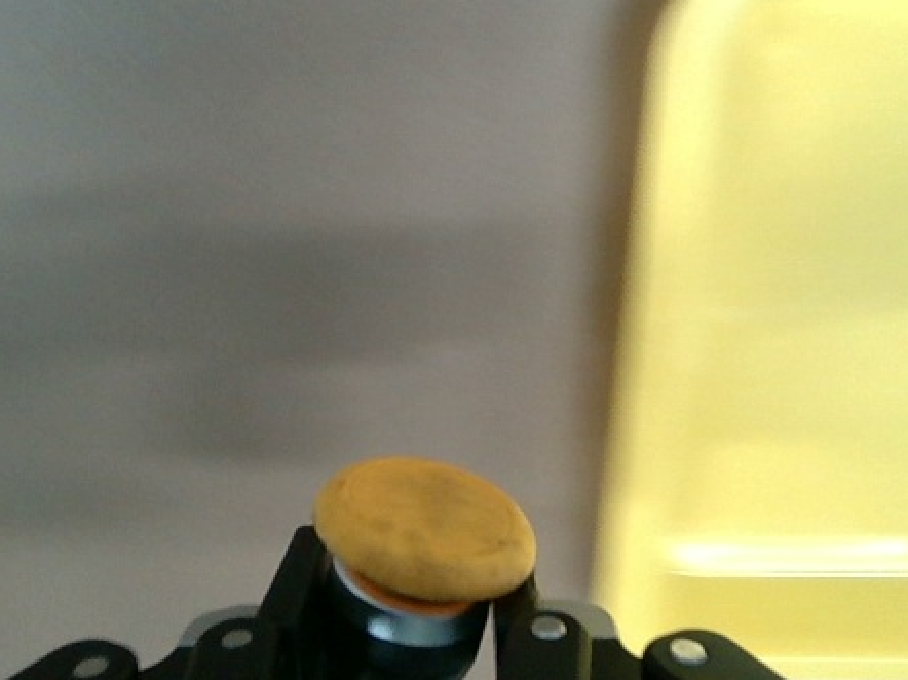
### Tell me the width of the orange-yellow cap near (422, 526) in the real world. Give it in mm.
Approx. 38 mm

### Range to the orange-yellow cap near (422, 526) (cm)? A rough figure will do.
Approx. 13 cm

